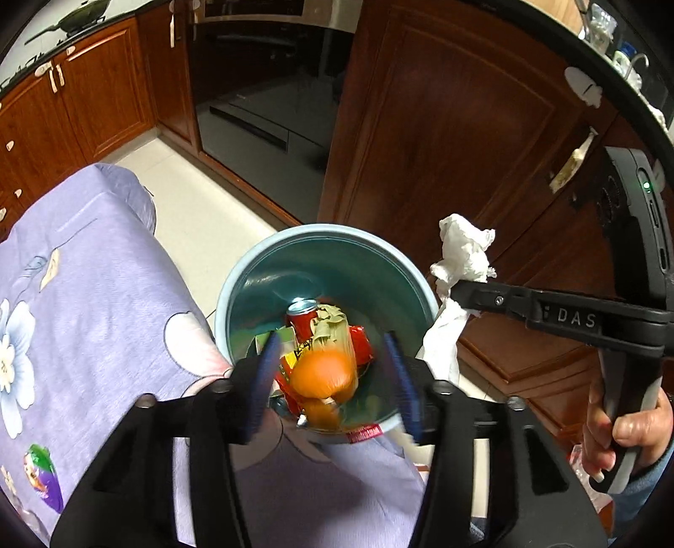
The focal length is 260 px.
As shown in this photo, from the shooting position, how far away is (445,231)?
6.21 inches

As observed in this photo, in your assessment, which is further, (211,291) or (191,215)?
(191,215)

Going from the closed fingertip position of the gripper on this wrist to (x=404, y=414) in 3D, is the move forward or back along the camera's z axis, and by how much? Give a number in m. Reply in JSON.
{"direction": "back", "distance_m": 0.056}

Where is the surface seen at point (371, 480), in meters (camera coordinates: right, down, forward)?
(0.037, 0.179, 0.170)

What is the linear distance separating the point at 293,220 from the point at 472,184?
501mm

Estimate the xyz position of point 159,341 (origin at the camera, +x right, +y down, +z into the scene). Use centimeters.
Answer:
(-12.1, 4.9, 15.2)

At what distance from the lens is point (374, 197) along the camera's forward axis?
1.560 ft

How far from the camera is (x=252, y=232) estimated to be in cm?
80.9

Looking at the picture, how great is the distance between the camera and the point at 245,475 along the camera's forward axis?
119mm

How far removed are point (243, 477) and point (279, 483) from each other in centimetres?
2.3

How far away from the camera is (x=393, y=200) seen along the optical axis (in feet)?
1.483

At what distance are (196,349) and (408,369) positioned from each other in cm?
14.0

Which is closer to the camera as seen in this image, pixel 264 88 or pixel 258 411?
pixel 258 411

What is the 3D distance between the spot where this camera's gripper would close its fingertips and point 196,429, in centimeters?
8.5

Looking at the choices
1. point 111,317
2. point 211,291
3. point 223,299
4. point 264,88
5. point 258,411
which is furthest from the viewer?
point 211,291

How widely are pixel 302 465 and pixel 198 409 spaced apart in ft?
0.352

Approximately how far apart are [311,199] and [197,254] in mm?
409

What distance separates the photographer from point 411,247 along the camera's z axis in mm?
498

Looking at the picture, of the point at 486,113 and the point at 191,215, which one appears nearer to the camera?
the point at 486,113

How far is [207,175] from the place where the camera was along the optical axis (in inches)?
36.10

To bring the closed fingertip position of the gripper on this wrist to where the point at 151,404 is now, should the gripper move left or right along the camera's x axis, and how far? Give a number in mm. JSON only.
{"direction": "left", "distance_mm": 57}

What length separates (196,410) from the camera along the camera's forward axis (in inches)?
2.42

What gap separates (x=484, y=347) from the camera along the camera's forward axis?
0.532 meters

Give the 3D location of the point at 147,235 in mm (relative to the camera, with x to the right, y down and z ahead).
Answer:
(-198, -42, 228)

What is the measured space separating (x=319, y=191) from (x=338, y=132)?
16.8 cm

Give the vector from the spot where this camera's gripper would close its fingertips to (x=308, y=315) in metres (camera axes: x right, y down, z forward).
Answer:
(-0.031, 0.028, 0.251)

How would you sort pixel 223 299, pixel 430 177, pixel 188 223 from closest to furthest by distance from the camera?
pixel 223 299, pixel 430 177, pixel 188 223
